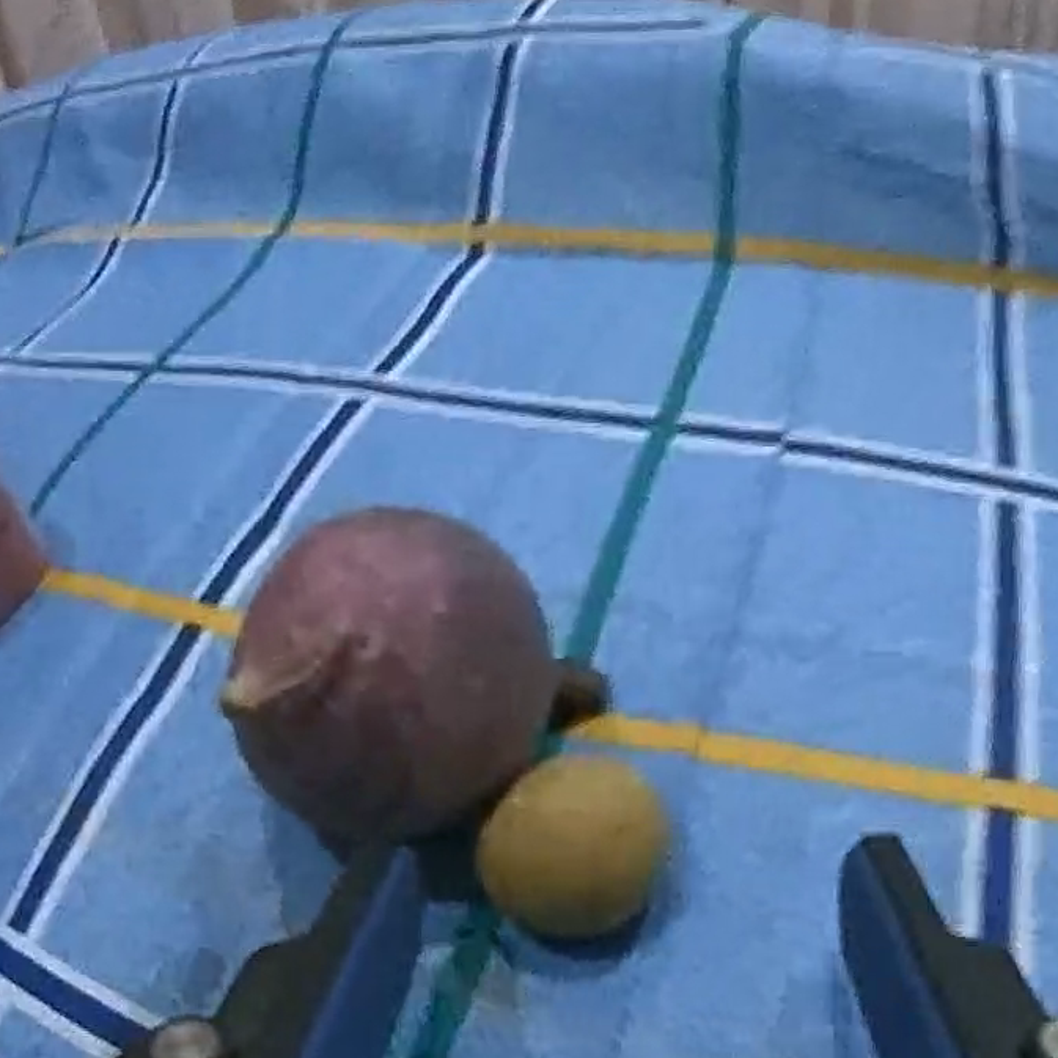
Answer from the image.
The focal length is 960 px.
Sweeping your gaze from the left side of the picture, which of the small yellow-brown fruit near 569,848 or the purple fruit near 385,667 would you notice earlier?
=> the purple fruit
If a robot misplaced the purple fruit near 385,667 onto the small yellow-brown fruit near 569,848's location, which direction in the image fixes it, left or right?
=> left
